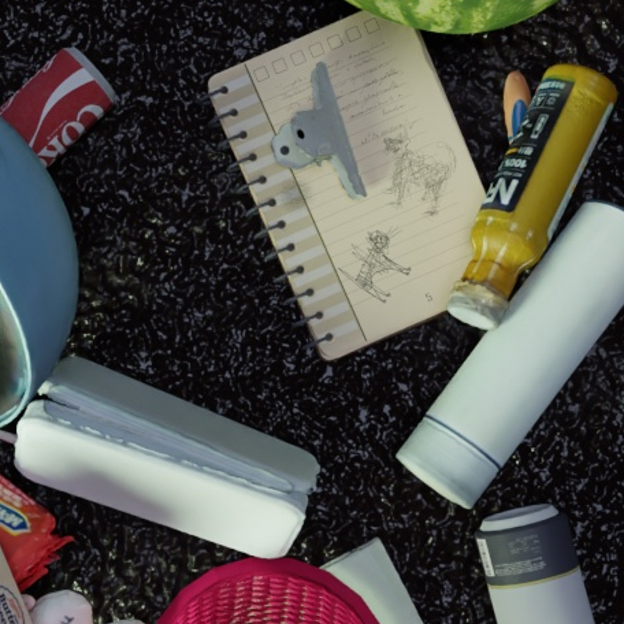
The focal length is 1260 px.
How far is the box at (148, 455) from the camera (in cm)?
88.8
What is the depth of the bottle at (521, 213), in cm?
87.4
